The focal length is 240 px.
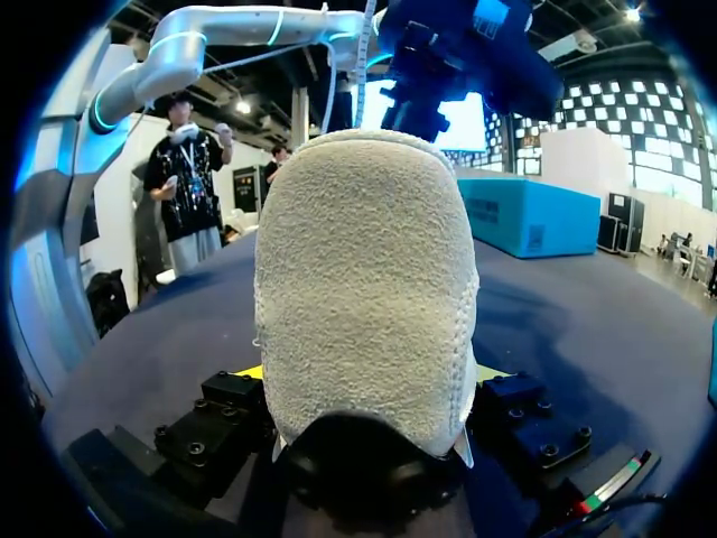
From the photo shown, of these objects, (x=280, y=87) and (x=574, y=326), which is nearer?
(x=574, y=326)

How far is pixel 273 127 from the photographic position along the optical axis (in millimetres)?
4517

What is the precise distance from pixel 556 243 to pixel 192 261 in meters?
1.493

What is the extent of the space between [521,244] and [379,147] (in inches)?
15.68

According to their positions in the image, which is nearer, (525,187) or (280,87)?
(525,187)

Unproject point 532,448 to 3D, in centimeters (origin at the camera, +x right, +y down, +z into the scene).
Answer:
(4.3, 4.7, 4.0)

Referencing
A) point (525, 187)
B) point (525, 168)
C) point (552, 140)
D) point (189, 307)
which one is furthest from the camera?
point (525, 168)

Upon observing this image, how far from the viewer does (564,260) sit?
346mm

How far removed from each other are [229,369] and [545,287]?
1.165 feet

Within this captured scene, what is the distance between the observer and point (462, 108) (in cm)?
128.4

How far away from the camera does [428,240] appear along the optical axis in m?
0.056

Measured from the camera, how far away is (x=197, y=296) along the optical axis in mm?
261

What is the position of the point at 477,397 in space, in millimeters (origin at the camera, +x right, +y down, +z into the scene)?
(41, 47, 77)

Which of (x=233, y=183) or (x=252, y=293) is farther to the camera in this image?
(x=233, y=183)

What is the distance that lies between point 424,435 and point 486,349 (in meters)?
0.133

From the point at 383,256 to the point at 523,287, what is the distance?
27.7 cm

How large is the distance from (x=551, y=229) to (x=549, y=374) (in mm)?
351

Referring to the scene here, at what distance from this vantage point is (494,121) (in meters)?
4.413

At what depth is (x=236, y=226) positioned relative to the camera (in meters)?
3.645

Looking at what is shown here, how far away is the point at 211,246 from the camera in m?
1.129

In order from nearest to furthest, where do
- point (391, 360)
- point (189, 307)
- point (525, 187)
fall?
1. point (391, 360)
2. point (189, 307)
3. point (525, 187)

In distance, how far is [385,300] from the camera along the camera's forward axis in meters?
0.054

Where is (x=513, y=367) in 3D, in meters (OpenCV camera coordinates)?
(0.099, 0.065, 0.137)
